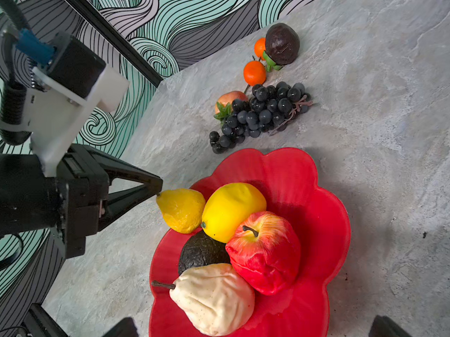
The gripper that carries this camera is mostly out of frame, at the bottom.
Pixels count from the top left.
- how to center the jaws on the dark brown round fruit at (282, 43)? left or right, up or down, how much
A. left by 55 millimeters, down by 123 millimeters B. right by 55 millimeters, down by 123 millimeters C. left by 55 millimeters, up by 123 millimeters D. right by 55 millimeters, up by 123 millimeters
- D
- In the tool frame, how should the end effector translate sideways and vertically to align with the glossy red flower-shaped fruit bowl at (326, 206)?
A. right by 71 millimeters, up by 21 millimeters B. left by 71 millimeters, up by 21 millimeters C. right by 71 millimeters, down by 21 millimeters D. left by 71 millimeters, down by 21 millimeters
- C
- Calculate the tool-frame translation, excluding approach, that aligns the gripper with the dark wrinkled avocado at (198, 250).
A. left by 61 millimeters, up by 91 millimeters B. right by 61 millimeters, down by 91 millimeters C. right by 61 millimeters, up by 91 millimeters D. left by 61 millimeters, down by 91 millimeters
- D
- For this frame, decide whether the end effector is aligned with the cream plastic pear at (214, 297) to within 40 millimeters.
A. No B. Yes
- A
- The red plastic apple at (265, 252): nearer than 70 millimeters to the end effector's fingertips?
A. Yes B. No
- B
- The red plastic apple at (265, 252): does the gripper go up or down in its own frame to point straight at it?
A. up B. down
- B
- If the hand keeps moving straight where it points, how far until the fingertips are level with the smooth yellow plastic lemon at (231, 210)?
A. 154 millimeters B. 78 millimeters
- A
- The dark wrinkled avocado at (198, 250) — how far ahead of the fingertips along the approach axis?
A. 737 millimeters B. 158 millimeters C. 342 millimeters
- B
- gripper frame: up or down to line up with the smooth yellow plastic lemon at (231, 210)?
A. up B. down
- B
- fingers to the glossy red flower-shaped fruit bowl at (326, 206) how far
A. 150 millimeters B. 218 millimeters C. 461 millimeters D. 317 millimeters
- A
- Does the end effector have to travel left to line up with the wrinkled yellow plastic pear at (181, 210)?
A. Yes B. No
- A
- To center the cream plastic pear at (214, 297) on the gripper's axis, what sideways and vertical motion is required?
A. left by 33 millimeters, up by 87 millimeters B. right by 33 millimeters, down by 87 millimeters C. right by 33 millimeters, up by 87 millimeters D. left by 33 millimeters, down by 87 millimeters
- D
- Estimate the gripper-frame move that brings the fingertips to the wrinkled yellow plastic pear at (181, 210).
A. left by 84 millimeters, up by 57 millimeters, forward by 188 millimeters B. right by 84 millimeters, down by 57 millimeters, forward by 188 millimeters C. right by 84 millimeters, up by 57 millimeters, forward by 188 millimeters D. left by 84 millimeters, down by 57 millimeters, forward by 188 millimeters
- D
